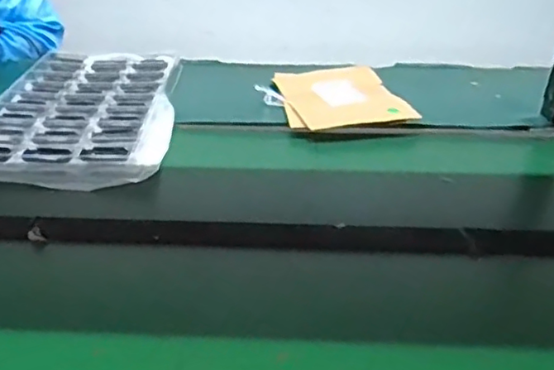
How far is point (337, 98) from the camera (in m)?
1.12
